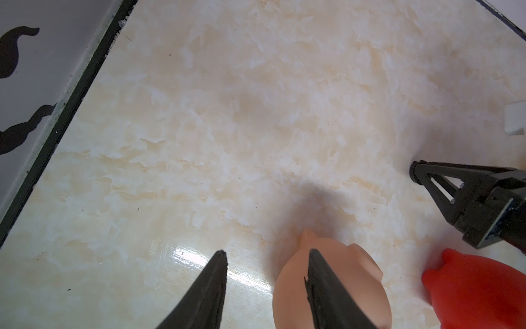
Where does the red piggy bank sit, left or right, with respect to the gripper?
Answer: right
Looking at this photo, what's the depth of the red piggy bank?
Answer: 22.1 cm
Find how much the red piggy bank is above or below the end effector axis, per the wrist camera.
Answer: 14.5 cm down
